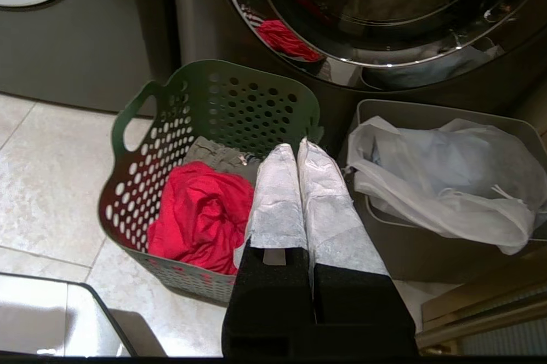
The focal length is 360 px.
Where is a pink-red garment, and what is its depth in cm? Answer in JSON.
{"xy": [276, 34], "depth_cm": 62.2}
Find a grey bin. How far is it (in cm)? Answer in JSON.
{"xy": [427, 258], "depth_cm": 64.7}
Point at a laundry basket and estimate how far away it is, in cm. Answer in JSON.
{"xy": [234, 104], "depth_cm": 73.0}
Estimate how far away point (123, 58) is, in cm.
77.3
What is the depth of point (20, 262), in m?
0.708
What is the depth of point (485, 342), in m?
0.501
